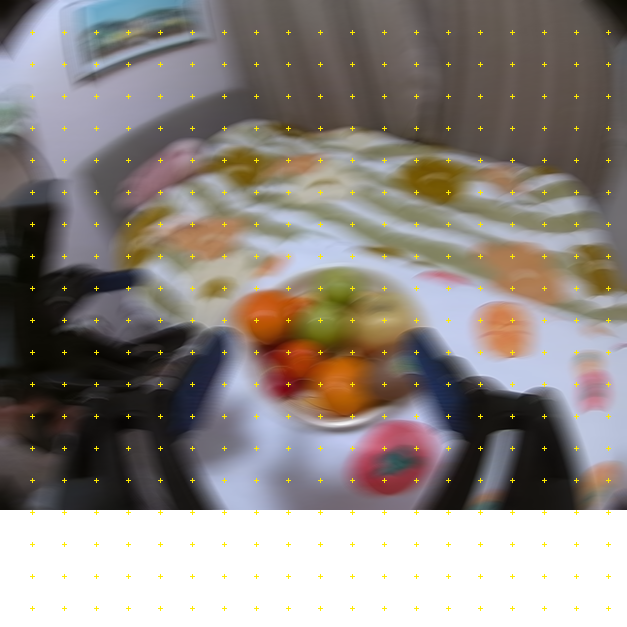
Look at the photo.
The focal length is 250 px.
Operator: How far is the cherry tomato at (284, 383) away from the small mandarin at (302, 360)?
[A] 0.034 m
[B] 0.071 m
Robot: A
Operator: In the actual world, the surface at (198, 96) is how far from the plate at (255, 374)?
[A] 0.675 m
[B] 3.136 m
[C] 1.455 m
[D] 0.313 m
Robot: C
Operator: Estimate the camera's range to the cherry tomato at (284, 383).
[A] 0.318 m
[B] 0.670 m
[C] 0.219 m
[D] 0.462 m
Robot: C
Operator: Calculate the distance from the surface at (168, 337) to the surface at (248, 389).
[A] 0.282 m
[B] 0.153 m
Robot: B
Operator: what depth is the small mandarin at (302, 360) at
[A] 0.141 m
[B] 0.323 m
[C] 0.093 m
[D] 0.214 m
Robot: D
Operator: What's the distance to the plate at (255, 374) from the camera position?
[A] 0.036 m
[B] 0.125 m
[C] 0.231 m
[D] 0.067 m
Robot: C
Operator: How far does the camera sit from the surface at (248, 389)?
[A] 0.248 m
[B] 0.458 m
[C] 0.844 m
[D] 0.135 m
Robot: A
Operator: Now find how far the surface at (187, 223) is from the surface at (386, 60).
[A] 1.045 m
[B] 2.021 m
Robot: A
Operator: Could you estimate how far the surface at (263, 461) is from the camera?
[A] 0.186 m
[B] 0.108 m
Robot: A
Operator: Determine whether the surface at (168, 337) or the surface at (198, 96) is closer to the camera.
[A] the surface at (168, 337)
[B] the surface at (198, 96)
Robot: A
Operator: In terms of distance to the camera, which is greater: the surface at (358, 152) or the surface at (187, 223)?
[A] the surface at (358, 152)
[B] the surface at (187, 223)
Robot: A
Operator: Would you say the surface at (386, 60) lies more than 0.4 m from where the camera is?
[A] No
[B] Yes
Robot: B
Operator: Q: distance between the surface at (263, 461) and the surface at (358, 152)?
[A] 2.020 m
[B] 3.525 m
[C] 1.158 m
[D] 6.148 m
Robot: C
